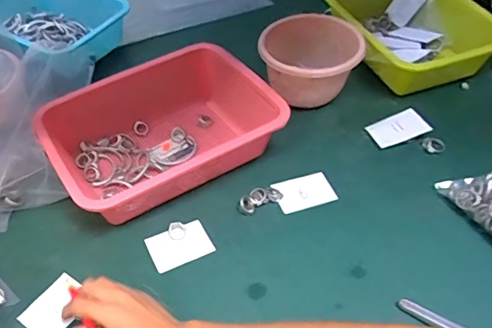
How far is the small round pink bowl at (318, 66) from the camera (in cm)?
67.7
